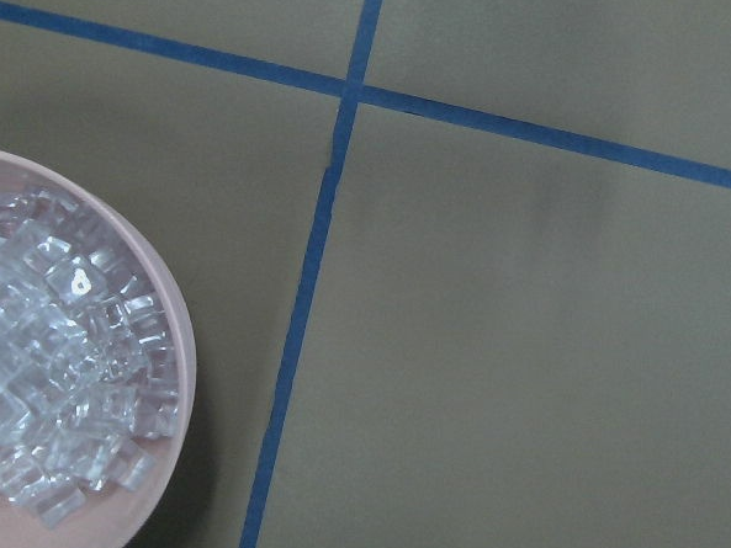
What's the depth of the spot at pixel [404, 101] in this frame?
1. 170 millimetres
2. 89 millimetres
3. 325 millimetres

3

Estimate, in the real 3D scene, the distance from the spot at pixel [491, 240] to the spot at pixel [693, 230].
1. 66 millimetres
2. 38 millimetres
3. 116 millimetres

3

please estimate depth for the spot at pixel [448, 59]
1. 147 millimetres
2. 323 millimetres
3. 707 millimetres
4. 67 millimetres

2

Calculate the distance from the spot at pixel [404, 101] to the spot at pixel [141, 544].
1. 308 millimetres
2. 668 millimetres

1

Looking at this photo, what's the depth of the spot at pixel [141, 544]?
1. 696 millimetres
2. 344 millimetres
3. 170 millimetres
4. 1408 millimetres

2

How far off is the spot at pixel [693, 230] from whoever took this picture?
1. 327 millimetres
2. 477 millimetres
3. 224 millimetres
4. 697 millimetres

1

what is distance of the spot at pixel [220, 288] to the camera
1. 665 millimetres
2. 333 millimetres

2

